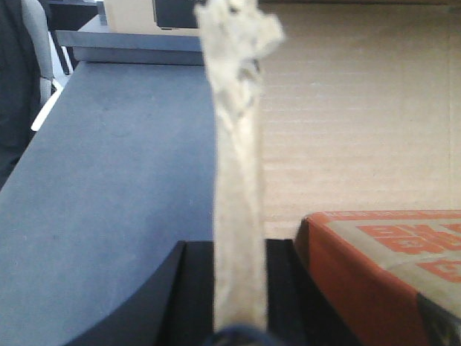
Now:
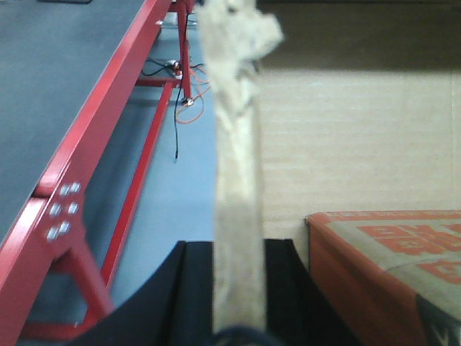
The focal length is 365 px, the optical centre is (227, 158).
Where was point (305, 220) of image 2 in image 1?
[304, 220]
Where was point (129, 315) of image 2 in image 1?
on the gripper
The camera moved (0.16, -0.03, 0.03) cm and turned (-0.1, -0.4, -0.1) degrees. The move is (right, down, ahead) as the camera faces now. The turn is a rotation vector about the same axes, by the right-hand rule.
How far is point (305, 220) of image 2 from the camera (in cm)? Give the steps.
Match in image 1: (304, 220)
Lens distortion: small
Corrected for the turn = (304, 220) rotated by (0.1, 0.4, 0.1) degrees = (307, 220)
Parallax in x = 307 - 305 = 2 px, too small to triangulate
Depth by eye ≈ 26.2 cm
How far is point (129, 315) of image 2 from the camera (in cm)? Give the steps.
Match in image 1: it moves with the camera, so can't triangulate
Depth by eye ≈ 7.3 cm
